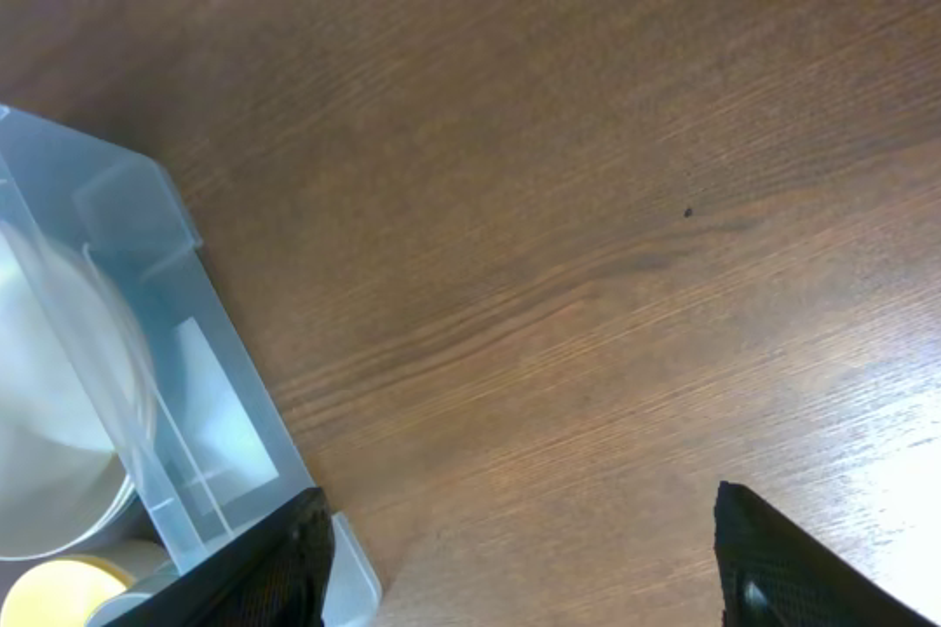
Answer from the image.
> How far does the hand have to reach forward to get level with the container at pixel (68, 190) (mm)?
223
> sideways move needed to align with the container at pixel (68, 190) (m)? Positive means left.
+0.236
